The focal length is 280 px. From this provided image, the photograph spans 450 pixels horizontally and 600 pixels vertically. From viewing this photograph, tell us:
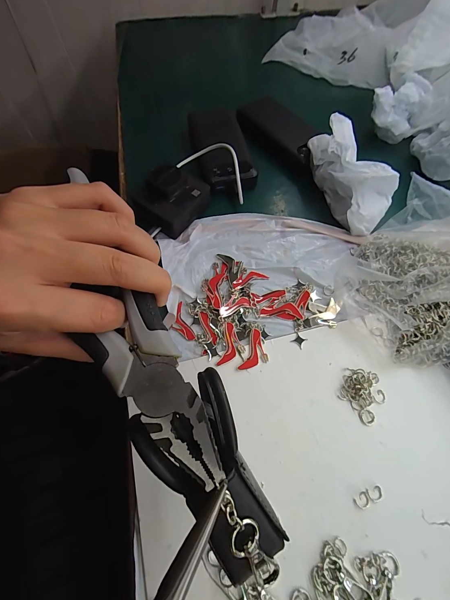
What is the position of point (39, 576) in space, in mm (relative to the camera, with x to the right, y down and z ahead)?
(-151, 225, 226)

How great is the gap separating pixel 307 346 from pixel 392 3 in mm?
783

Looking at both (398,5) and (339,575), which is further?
(398,5)

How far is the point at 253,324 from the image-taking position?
0.992 feet

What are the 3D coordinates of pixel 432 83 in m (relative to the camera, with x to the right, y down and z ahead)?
(0.305, -0.319, 0.407)

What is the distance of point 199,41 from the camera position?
0.645m

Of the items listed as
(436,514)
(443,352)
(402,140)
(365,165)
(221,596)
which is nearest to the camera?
(221,596)

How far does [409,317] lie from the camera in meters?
0.294

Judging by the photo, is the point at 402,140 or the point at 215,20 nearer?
the point at 402,140

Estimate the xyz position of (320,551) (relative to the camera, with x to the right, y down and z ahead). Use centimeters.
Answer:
(7.7, 20.1, 22.3)

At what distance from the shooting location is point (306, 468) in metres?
0.248

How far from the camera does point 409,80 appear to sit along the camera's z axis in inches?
15.47

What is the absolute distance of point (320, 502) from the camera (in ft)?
0.776

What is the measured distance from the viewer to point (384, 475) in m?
0.246

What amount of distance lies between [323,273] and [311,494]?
0.223 m

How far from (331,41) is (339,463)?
680mm

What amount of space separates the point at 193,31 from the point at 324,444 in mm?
852

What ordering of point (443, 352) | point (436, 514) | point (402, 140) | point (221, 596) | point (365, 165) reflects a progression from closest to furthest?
point (221, 596), point (436, 514), point (443, 352), point (365, 165), point (402, 140)

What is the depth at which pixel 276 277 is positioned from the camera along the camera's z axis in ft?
1.088

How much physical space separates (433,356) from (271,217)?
0.236 m

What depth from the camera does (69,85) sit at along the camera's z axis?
0.747 metres

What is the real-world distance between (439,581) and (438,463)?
0.271ft
